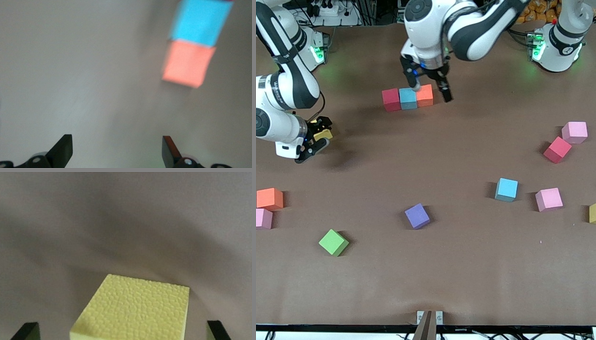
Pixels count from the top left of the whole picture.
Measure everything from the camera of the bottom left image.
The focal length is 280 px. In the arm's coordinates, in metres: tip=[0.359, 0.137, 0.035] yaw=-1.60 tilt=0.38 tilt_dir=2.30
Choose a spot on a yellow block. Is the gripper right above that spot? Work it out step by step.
Yellow block: pixel (132, 338)
Spot straight below the gripper: (123, 325)
Gap right in the picture ≈ 0.009 m
Gap up in the picture ≈ 0.004 m
Picture right, in the arm's axes = (cos(yaw), sin(yaw)) = (cos(-1.60), sin(-1.60)) = (-0.029, -1.000)
Picture up, in the arm's axes = (-sin(yaw), cos(yaw)) = (1.000, -0.029)
Move = gap right · picture right + gap up · picture up = 0.009 · (-0.029, -1.000) + 0.004 · (1.000, -0.029) = (0.004, -0.009) m
Goal = tip + move = (0.359, 0.137) + (0.004, -0.009) = (0.363, 0.128) m
Length of the move = √(0.004² + (-0.009)²) = 0.010 m
Lined up (within 0.02 m)? 0.010 < 0.02, so yes
